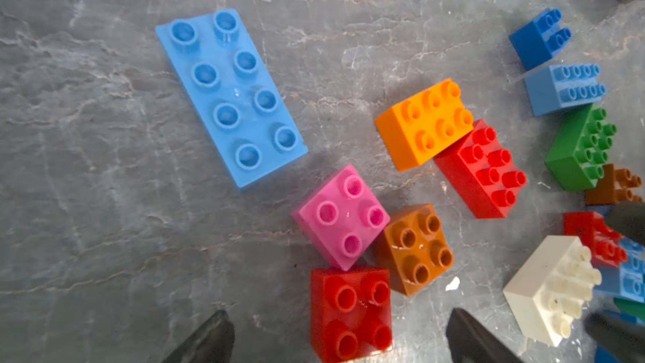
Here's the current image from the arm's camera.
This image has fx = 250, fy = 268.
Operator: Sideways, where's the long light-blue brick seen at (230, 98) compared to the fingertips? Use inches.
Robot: 1.7 inches left.
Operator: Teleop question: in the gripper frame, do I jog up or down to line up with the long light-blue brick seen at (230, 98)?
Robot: Up.
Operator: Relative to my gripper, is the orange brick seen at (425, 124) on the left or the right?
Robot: Right.
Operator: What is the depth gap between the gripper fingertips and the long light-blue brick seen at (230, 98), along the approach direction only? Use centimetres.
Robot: 3.9 centimetres.
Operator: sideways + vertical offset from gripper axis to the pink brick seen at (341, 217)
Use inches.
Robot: 0.1 inches right, 0.9 inches up.
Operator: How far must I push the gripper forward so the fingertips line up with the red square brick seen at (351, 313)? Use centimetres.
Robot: 0.7 centimetres.
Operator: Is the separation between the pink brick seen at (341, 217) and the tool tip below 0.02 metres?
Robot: No.
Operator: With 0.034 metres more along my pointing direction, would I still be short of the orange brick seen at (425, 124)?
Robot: Yes.
